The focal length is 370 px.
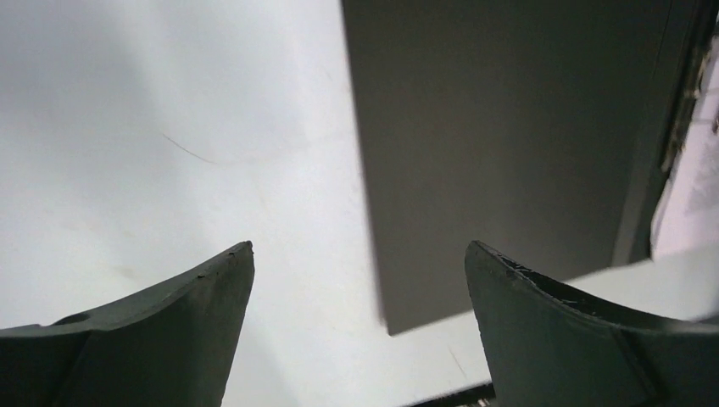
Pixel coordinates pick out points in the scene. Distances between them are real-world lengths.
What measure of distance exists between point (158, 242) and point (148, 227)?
0.49 inches

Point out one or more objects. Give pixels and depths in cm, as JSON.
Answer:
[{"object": "folder", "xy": [500, 136], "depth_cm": 27.2}]

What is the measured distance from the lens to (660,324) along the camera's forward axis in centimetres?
6.7

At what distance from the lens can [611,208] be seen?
33.0cm

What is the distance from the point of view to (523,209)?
1.007 ft

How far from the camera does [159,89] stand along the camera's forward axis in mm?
211

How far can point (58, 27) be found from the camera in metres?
0.188

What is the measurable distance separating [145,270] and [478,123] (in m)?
0.261

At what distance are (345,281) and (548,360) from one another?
8.86 inches

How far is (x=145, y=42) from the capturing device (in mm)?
199

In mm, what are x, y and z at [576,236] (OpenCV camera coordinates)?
(199, 31, 336)

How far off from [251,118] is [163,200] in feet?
0.265

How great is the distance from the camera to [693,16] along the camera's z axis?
10.43 inches

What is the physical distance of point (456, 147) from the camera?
0.879 ft

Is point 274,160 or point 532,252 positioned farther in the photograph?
point 532,252

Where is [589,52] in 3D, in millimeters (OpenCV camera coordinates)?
(163, -108, 259)

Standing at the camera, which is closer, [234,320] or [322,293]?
[234,320]

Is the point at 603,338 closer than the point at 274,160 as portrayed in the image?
Yes
